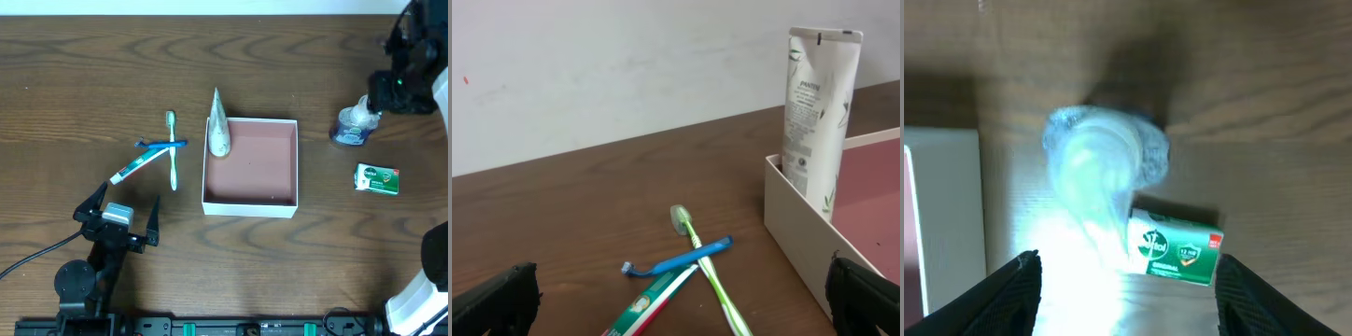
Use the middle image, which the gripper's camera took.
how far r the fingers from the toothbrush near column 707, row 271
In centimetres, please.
~21.9 centimetres.
